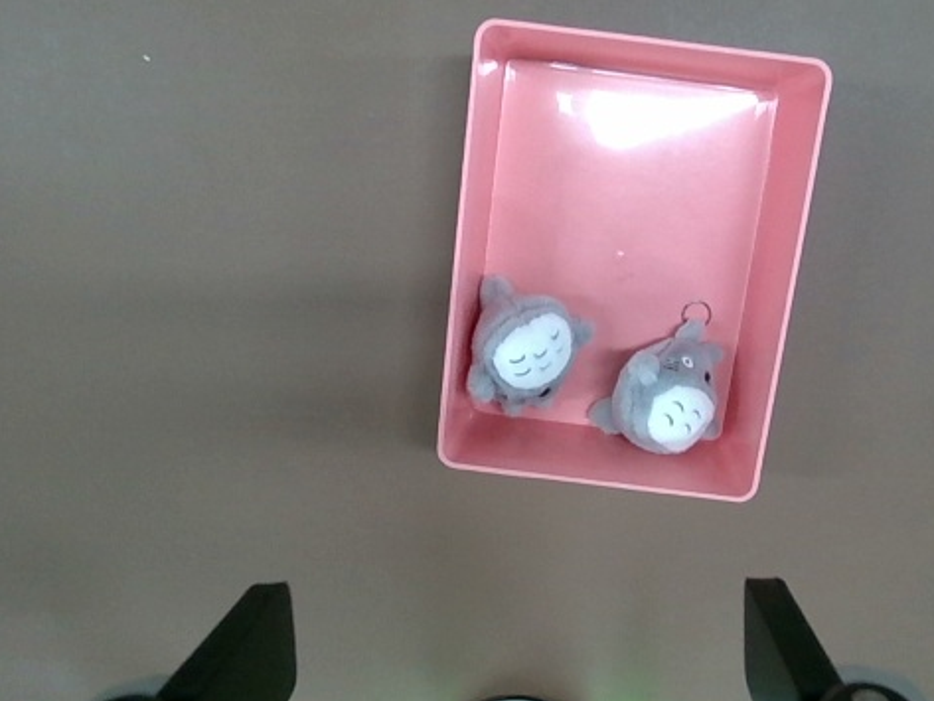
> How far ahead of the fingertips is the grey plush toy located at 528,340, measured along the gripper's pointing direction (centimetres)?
Roughly 42.5 centimetres ahead of the tips.
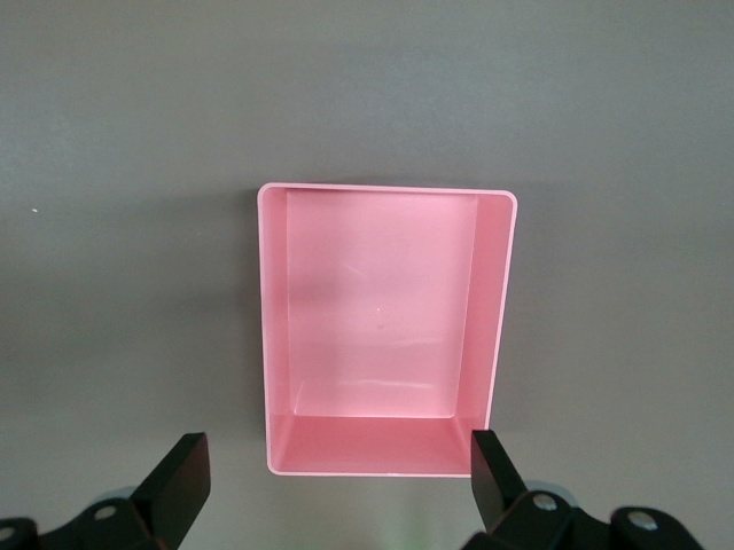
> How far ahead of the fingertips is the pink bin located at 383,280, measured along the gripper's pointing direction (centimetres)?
Roughly 37.3 centimetres ahead of the tips.
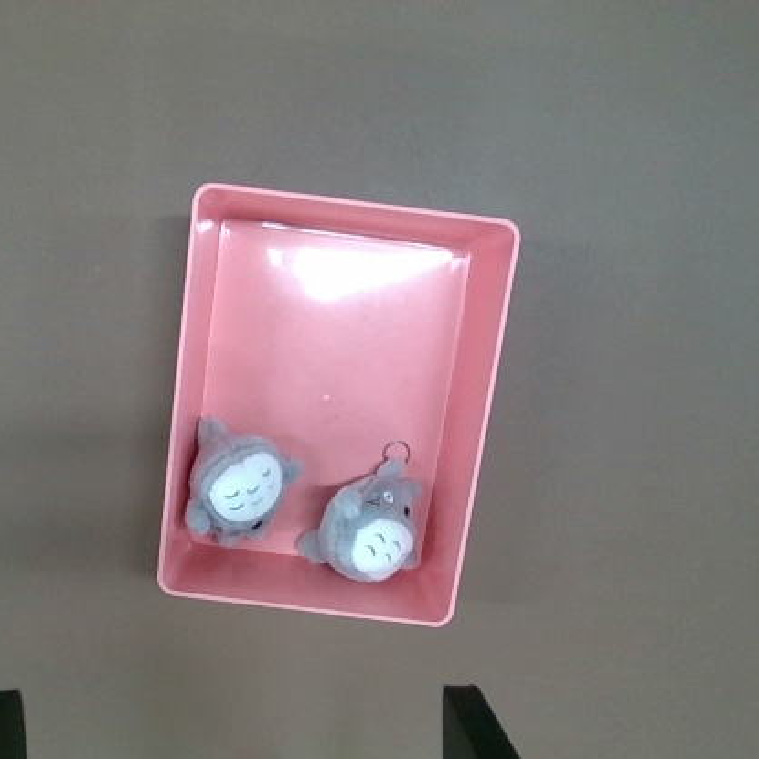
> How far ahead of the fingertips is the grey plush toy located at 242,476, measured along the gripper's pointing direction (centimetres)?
Roughly 42.7 centimetres ahead of the tips.
